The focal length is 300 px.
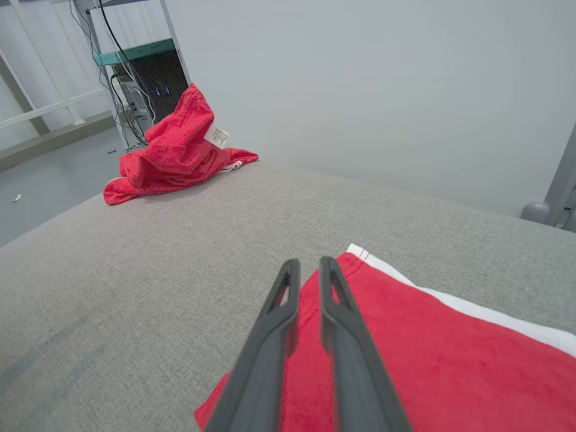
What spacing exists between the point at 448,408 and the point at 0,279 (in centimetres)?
47.0

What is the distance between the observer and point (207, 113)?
435 millimetres

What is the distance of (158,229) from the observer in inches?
14.03

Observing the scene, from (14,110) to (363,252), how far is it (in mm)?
2652

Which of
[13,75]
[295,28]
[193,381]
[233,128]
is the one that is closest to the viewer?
[193,381]

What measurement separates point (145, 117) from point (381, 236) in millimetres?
1692

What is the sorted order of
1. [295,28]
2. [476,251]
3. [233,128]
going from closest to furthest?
[476,251] → [295,28] → [233,128]

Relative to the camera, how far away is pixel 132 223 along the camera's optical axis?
1.247ft

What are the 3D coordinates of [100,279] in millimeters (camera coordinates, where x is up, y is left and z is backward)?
(-64, 186, -297)

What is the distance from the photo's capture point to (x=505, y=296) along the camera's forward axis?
20.1 centimetres

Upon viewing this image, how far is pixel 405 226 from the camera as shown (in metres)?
0.291

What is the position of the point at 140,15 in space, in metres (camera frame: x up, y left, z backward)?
(1.505, 1.112, -2.358)

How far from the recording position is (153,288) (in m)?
0.270

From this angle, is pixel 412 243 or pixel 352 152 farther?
pixel 352 152

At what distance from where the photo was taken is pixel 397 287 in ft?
0.585

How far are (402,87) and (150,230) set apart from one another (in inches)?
19.61

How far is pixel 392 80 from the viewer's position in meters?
0.563

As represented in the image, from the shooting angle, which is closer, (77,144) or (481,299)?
(481,299)

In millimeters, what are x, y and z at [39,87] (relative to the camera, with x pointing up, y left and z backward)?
(840, 1633, -2036)

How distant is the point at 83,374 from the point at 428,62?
0.620m

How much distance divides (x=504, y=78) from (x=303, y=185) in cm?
35.8

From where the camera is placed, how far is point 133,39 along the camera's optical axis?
7.623ft

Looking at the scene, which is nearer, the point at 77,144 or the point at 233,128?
the point at 233,128
